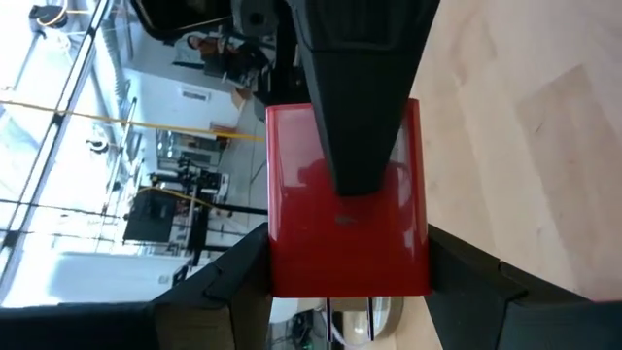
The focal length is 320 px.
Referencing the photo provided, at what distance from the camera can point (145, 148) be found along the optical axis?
4.11 metres

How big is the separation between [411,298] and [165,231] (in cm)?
306.4

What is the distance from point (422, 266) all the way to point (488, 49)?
27.1 cm

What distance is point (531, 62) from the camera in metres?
0.24

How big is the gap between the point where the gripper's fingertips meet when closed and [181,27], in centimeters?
13.1

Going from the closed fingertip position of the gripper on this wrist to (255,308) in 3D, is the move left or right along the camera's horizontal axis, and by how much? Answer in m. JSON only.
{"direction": "left", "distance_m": 0.025}

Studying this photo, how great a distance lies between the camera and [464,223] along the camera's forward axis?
0.28 m

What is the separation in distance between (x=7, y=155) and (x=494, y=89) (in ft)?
14.47

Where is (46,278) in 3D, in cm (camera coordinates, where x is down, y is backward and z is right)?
(94.6, -294.8, -253.1)

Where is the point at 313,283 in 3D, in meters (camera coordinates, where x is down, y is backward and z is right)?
(0.029, -0.088, 0.000)

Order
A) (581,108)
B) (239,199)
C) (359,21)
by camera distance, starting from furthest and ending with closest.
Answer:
(239,199) > (581,108) > (359,21)

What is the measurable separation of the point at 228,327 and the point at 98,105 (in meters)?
4.79

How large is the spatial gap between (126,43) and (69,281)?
9.851 feet

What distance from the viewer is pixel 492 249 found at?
24.8cm

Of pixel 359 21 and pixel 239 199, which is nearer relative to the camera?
pixel 359 21

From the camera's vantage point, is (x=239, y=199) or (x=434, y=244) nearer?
(x=434, y=244)

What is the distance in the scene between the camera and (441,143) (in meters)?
0.32

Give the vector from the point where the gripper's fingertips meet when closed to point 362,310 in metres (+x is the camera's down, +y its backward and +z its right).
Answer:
(0.131, -0.246, 0.046)

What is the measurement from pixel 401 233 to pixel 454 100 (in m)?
0.27

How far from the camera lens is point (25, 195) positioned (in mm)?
3197

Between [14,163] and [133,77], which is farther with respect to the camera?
[133,77]

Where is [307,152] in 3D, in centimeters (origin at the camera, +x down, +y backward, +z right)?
(-0.8, -9.0, -0.2)

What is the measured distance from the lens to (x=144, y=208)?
2.97 metres

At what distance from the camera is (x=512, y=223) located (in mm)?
236

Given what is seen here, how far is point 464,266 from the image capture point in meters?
0.07

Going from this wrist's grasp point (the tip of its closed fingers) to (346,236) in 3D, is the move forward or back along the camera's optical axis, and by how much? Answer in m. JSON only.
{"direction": "back", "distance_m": 0.022}

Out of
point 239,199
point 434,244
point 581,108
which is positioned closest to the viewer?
point 434,244
